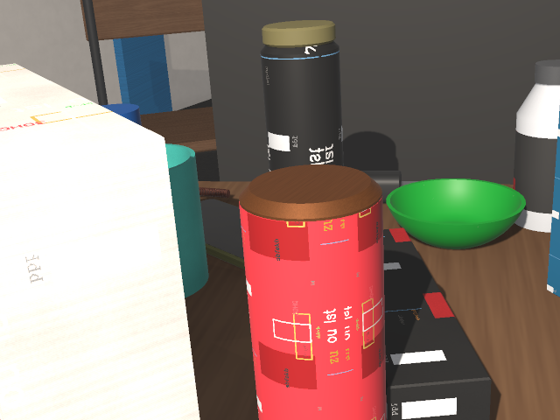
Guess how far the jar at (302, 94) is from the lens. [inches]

Roughly 23.1 inches

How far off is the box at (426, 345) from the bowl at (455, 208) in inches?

Roughly 10.4 inches

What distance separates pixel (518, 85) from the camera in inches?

Roughly 37.4 inches

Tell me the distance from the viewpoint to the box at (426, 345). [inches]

Roughly 12.8 inches

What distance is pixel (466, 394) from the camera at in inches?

Roughly 11.8 inches

